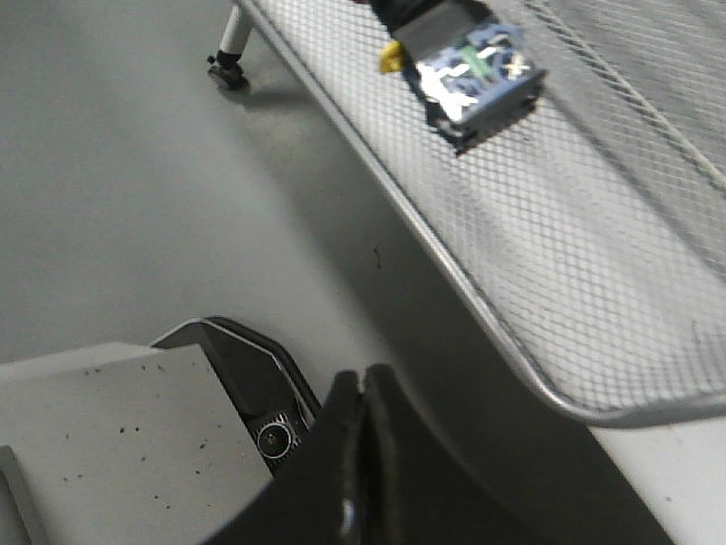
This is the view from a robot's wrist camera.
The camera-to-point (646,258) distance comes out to 27cm.
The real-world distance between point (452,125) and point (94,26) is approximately 133cm.
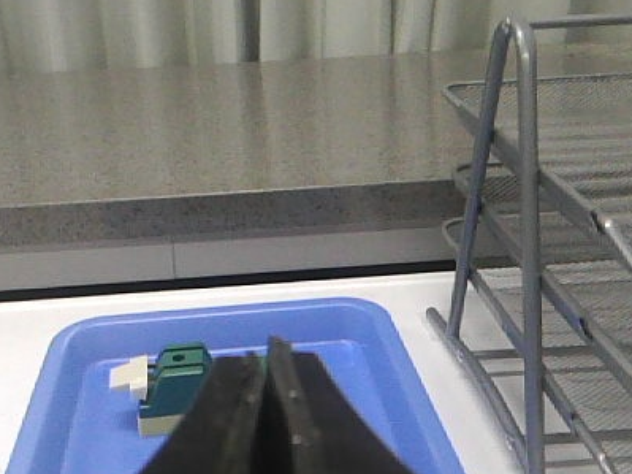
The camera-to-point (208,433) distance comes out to 9cm.
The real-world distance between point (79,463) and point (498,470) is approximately 27cm.
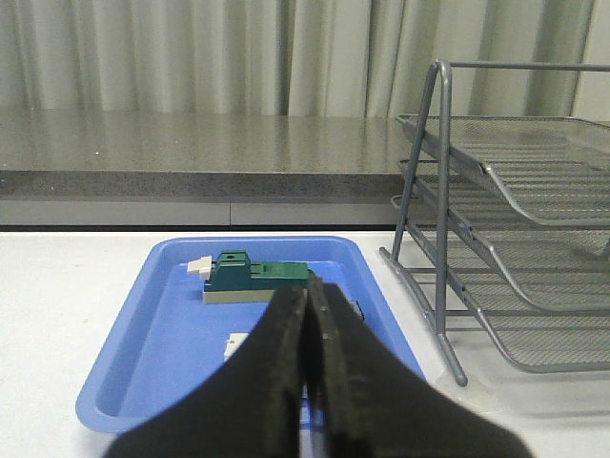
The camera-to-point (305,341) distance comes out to 11cm.
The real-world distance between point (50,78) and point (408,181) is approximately 105cm.
